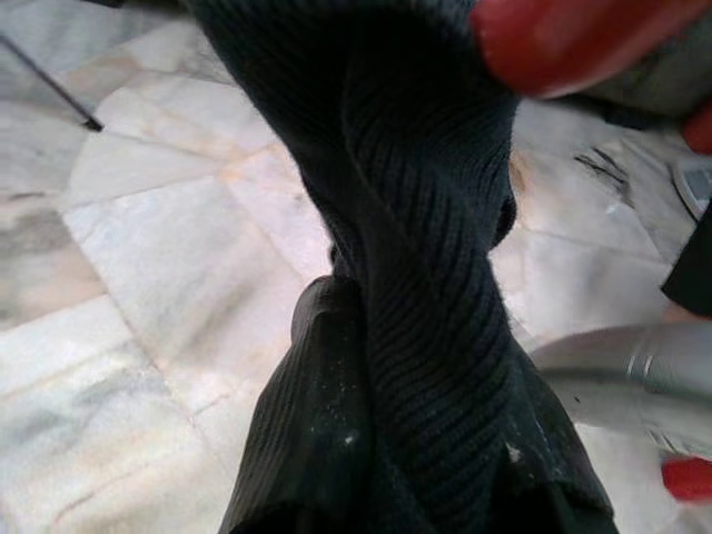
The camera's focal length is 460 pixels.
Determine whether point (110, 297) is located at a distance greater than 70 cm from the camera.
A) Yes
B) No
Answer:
A
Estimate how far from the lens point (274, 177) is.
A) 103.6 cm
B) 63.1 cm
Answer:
A
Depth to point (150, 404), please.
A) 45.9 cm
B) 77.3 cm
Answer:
B
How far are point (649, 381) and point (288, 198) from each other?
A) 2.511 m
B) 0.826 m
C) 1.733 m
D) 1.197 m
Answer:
B
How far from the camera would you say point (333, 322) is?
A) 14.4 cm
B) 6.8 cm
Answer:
B
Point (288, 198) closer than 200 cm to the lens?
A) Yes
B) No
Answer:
A
